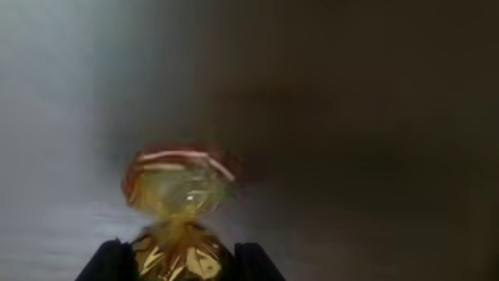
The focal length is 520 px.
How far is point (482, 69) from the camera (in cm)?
13.9
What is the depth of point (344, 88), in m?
0.14
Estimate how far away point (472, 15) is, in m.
0.14
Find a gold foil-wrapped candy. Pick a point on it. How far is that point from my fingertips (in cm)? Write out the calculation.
Where the fingertips would meet: at (193, 245), depth ≈ 9.9 cm
Gold foil-wrapped candy: at (179, 181), depth ≈ 8.9 cm
Forward = object depth - fingertip depth = 8.9 - 9.9 = -1.0 cm
Right of the fingertips ≈ -0.2 cm
Down from the fingertips ≈ -1.4 cm
Total distance = sqrt(forward^2 + right^2 + down^2) = sqrt((-1.0)^2 + (-0.2)^2 + (-1.4)^2) = 1.7 cm
